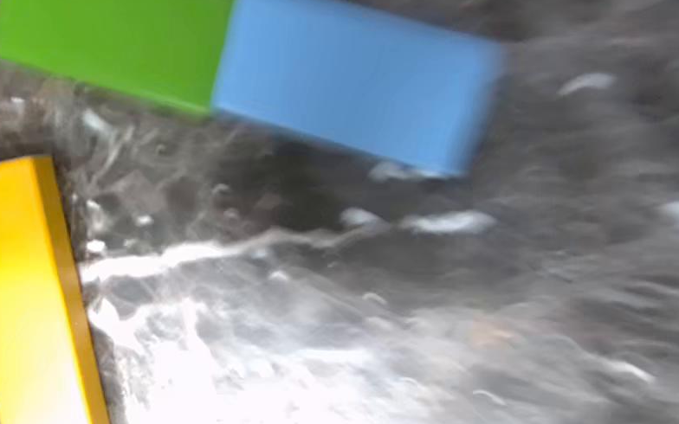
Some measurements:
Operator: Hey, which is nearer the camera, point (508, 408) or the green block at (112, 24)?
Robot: The closer one is the green block at (112, 24).
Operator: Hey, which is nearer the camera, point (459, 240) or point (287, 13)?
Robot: The closer one is point (287, 13).
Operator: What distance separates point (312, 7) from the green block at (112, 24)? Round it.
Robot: Estimated: 5 centimetres.
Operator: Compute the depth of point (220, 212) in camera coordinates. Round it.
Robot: Estimated at 16 centimetres.
